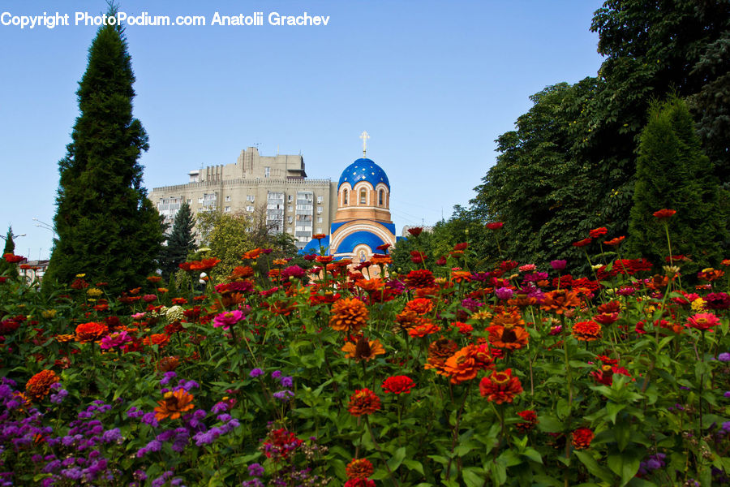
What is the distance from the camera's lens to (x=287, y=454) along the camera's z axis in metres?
1.72

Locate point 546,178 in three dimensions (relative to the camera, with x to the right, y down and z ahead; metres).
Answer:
(7.06, -2.51, 16.09)

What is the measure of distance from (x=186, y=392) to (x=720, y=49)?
14028 millimetres

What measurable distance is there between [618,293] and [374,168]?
116ft

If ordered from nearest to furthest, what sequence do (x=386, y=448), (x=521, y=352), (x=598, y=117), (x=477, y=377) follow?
1. (x=386, y=448)
2. (x=477, y=377)
3. (x=521, y=352)
4. (x=598, y=117)

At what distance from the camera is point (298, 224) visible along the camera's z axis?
220ft

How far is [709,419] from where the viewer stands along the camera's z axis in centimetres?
181

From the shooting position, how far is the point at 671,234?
22.2ft

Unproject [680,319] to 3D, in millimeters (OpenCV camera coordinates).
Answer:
(1986, 478, 2605)

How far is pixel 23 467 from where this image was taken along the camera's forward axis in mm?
2117

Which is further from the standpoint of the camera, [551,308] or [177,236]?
[177,236]

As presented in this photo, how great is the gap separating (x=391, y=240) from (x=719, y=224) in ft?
91.1

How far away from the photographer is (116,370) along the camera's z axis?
9.25 ft

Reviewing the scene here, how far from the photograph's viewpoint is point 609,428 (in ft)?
5.42

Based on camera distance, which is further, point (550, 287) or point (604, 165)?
point (604, 165)

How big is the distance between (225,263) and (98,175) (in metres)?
24.7

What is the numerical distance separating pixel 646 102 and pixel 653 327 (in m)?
12.2

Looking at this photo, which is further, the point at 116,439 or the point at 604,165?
the point at 604,165

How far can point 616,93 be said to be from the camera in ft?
38.7

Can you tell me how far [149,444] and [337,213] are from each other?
117 feet

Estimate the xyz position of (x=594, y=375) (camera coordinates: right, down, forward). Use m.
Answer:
(1.00, 0.58, 1.80)

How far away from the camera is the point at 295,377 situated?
233 cm

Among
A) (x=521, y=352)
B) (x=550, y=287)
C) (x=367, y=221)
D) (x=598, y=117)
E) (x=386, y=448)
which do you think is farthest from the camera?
(x=367, y=221)
